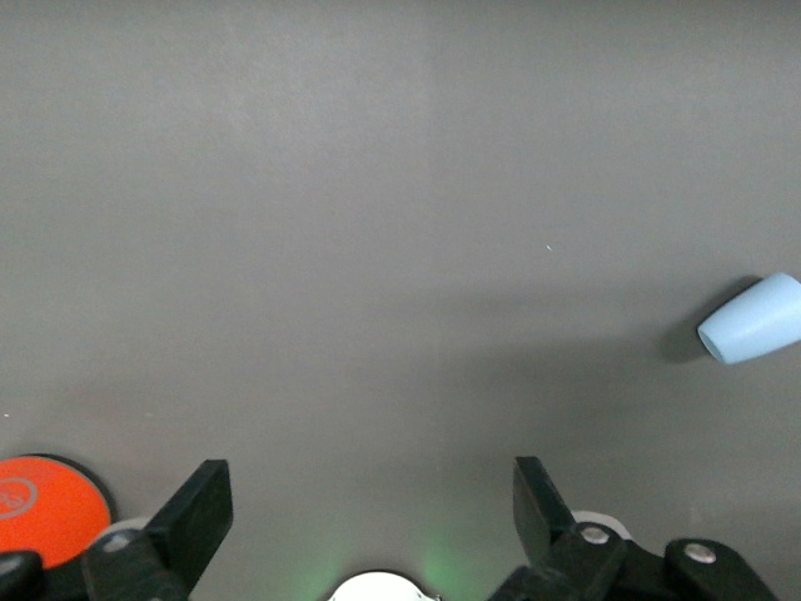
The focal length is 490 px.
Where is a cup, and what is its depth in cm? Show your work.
Location: (754, 321)
Endpoints: (741, 292), (769, 354)
Span in pixels = sqrt((769 - 741)^2 + (354 - 292)^2) = 68 px
Actual span: about 7.4 cm
Depth = focal length * actual span / span in pixels = 490 * 7.4 / 68 = 53.3 cm
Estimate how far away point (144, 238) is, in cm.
56.7
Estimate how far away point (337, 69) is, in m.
0.52
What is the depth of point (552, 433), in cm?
64.0
